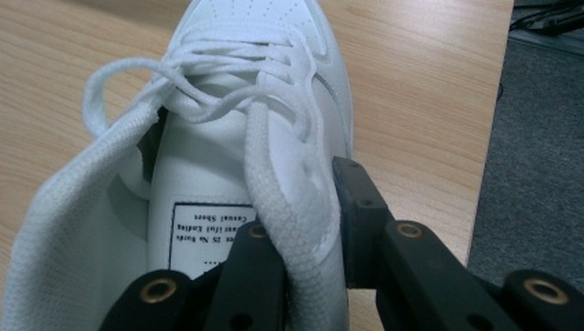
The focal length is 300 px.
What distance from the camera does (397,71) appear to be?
208 mm

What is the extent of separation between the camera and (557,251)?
760 mm

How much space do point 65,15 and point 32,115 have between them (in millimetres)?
98

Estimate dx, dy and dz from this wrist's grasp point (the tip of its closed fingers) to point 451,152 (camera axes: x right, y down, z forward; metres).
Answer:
(0.088, -0.014, 0.069)

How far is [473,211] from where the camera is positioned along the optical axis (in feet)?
0.543

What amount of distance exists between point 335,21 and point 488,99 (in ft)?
0.401

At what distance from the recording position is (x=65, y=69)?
0.220 m

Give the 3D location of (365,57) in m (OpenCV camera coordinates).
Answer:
(0.053, -0.077, 0.214)

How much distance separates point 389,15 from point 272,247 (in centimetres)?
22.4

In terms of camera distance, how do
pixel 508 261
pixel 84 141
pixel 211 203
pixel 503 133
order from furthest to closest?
pixel 503 133
pixel 508 261
pixel 84 141
pixel 211 203

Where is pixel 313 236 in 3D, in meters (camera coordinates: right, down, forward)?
(0.005, 0.017, 0.071)

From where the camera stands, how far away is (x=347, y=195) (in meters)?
0.082

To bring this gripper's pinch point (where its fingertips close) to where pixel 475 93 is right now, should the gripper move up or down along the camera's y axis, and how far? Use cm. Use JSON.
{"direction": "up", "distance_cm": 5.4}

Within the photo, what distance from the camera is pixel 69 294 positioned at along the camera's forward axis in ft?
0.228

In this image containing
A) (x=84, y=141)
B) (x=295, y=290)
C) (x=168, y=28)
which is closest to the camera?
(x=295, y=290)

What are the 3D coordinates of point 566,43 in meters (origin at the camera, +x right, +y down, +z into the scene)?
(0.934, -0.412, 1.012)

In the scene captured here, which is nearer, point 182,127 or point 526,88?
point 182,127

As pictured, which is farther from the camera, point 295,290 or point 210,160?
point 210,160

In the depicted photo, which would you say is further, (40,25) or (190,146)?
(40,25)

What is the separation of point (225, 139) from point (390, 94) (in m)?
0.138

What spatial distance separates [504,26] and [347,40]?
0.118 m

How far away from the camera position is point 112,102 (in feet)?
0.675

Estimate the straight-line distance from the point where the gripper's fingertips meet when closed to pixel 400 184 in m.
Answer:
0.083

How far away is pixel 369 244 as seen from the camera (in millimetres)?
76

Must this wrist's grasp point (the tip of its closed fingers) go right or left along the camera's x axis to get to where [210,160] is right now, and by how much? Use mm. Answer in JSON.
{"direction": "left", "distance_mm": 36}

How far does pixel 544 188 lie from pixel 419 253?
101.7 centimetres

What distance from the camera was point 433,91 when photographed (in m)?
0.200
